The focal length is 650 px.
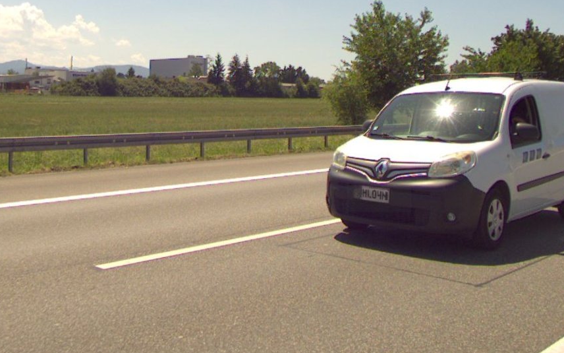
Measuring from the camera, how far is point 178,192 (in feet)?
35.6

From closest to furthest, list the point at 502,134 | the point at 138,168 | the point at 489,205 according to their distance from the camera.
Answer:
the point at 489,205 < the point at 502,134 < the point at 138,168

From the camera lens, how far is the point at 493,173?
727cm

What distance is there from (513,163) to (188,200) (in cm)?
448

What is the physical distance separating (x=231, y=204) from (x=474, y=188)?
11.9ft

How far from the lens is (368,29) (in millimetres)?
35052

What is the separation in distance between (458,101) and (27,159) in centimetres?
1380

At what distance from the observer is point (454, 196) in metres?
7.10

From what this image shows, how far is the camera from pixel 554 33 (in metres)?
53.8

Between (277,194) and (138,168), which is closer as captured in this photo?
(277,194)

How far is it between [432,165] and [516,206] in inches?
42.5

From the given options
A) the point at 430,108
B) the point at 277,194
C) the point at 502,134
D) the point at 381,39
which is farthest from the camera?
the point at 381,39

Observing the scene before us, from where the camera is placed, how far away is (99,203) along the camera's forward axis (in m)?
9.43

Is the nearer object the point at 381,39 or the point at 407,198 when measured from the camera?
the point at 407,198

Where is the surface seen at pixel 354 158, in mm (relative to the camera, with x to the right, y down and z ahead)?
(830, -213, 8118)

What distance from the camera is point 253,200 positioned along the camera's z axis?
1011 centimetres

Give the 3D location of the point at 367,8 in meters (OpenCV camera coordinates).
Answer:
(4.69, -9.00, 37.29)

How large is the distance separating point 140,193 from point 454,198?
5166mm

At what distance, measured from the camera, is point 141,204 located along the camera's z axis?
945 cm

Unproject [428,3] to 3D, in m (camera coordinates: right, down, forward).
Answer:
(7.83, -9.07, 37.02)

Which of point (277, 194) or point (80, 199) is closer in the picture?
point (80, 199)

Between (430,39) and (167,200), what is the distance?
92.5 ft

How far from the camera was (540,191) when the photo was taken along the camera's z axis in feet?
27.2
